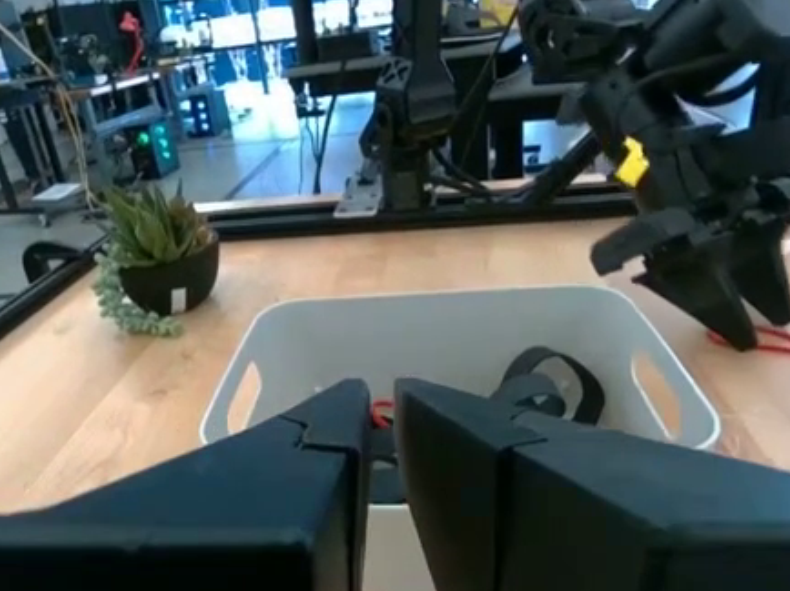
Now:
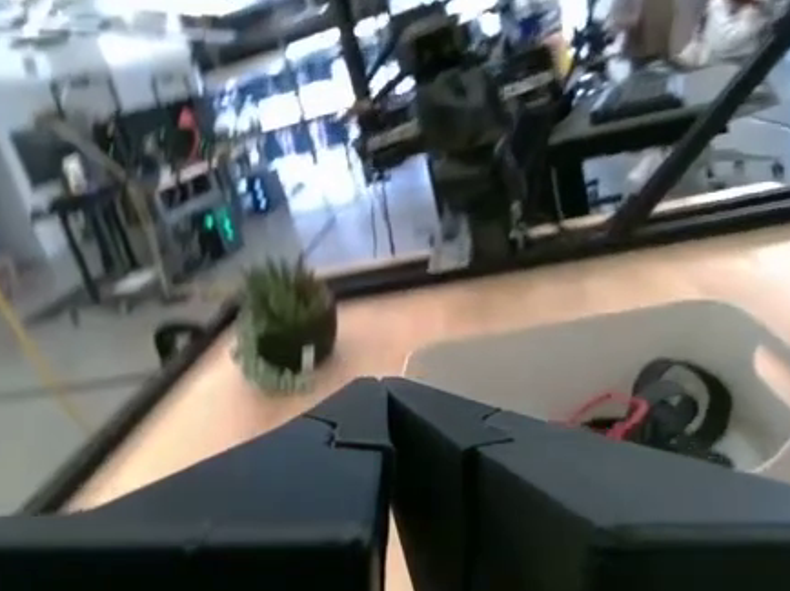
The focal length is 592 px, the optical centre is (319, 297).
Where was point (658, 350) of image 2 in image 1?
[540, 335]
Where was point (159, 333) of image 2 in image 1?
[26, 255]
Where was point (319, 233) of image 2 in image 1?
[260, 164]
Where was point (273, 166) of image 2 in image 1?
[221, 87]
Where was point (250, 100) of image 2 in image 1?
[203, 13]
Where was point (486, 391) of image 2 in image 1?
[347, 361]
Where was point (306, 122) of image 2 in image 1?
[262, 45]
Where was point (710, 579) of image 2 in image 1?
on the gripper
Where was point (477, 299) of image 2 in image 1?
[378, 252]
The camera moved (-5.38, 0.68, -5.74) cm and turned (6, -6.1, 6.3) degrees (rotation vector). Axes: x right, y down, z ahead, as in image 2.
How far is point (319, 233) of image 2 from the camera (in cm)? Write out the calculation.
In image 1: (260, 164)
Lens distortion: small
Corrected for the turn = (260, 164) rotated by (-6, 6.1, -6.3) degrees = (313, 232)
Disparity in x = 313 - 319 = -6 px, too small to triangulate
Estimated depth ~ 399.9 cm
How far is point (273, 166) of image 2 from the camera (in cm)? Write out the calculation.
In image 1: (221, 87)
Lens distortion: small
Corrected for the turn = (221, 87) rotated by (-6, 6.1, -6.3) degrees = (269, 165)
Disparity in x = 269 - 273 = -4 px, too small to triangulate
Estimated depth ~ 461.4 cm
